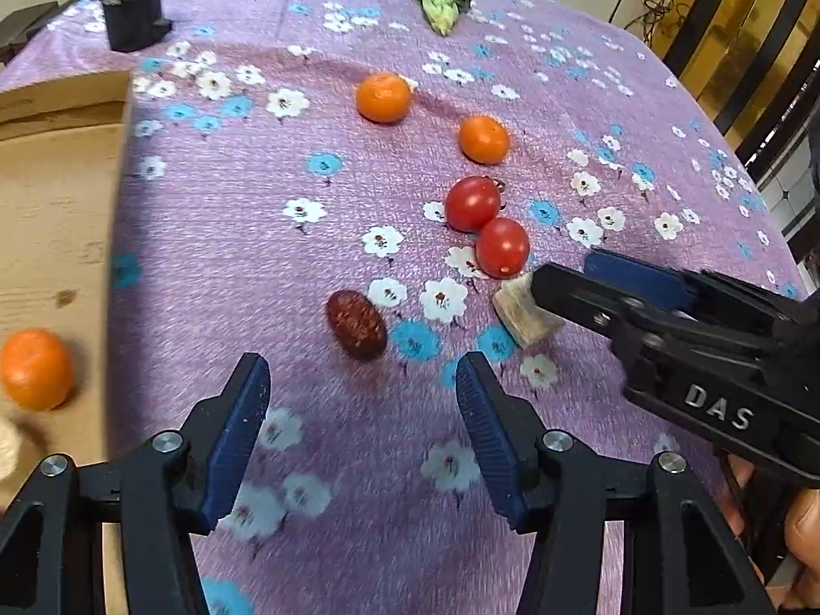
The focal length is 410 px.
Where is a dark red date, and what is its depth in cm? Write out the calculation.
Position in the image: (357, 324)
Edges: (336, 291), (377, 357)
Apparent size = √((377 - 336)² + (357 - 291)²) = 78 px
True size ≈ 3.3 cm
Depth = focal length × true size / apparent size = 410 × 3.3 / 78 = 17.3 cm
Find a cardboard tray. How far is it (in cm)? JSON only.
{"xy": [39, 189], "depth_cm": 19.0}
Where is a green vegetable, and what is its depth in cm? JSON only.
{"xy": [443, 2], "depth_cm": 39.3}
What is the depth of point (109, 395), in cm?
13.9
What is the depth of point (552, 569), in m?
0.043
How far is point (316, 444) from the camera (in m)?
0.150
